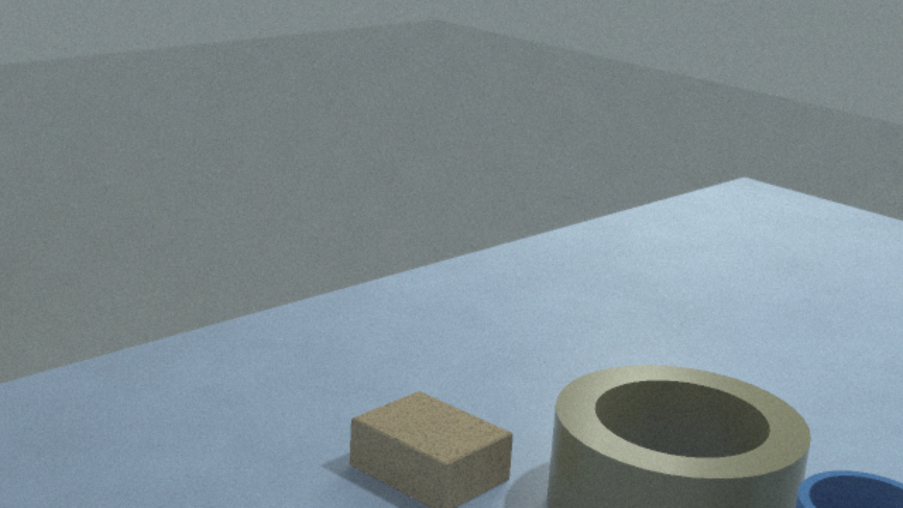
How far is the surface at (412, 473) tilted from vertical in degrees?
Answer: 0
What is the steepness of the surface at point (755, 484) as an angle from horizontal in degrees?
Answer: 90
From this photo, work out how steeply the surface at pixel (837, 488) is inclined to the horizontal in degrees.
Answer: 89
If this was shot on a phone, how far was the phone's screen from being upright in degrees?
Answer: 19
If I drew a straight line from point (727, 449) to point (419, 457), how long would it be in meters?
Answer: 0.144
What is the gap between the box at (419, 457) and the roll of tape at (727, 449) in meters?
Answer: 0.019
